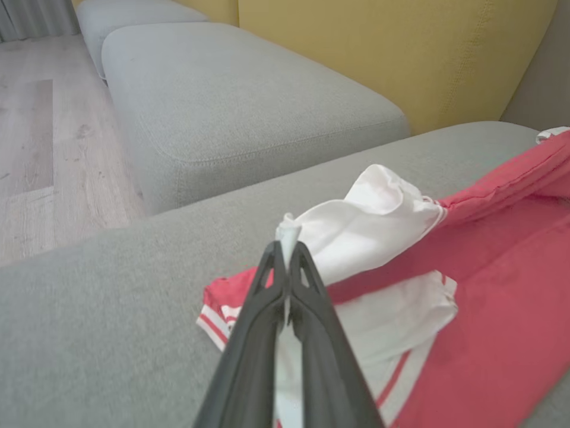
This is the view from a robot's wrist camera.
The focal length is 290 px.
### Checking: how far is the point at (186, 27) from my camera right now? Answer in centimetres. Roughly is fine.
108 centimetres or so.

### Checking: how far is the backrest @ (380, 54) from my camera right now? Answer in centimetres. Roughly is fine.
75 centimetres or so.

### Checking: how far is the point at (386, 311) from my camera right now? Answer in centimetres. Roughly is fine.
20 centimetres or so.

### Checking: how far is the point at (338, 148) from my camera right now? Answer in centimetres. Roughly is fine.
56 centimetres or so.

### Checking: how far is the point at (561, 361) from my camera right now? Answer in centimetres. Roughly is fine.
18 centimetres or so.

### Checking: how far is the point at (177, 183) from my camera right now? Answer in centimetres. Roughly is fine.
46 centimetres or so.

